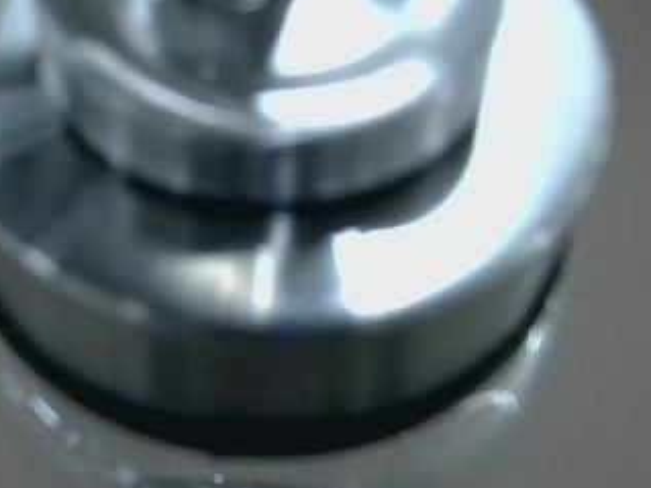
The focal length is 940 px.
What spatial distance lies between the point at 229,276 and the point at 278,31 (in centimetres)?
1.6

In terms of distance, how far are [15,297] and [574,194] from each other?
0.232m

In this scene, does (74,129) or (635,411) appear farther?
(635,411)

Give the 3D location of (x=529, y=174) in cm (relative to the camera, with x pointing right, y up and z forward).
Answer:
(1.5, 0.5, 7.3)

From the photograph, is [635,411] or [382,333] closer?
[382,333]

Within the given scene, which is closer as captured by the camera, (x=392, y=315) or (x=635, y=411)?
(x=392, y=315)

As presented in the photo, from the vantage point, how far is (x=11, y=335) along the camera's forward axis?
69mm

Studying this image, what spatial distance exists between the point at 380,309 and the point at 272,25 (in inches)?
0.77

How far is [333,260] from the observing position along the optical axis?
6.2 cm

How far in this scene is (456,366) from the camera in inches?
2.79

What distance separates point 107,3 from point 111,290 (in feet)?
0.061

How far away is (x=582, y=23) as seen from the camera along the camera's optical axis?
1.077 ft

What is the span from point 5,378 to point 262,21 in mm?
191

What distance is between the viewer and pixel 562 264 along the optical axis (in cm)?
26.7

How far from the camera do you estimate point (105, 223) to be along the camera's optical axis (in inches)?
2.39

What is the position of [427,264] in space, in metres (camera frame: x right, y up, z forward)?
(0.007, -0.001, 0.064)

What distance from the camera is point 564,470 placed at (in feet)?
0.772

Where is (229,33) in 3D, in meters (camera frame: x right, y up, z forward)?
(-0.006, 0.013, 0.061)

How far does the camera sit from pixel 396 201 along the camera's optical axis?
0.066m

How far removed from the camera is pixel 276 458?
0.072 meters
